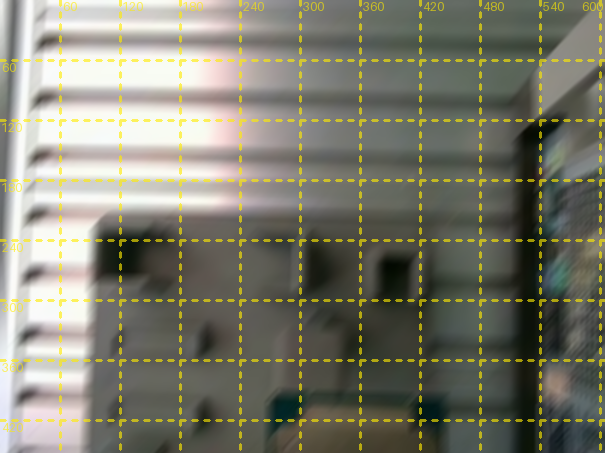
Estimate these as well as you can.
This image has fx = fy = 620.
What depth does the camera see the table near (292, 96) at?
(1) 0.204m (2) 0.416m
(2) 0.416m
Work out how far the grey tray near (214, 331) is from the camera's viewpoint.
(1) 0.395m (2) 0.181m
(1) 0.395m
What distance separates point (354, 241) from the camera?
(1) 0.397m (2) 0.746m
(1) 0.397m
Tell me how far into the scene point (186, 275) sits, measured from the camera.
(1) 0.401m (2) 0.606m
(1) 0.401m
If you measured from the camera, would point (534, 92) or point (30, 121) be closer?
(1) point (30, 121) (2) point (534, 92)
(2) point (534, 92)
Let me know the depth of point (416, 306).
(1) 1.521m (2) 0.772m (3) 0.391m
(3) 0.391m
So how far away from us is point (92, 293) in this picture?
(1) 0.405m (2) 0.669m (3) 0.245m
(1) 0.405m
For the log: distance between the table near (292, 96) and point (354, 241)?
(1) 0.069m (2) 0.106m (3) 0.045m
(2) 0.106m
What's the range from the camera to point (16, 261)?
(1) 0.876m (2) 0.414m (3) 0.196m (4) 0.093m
(2) 0.414m
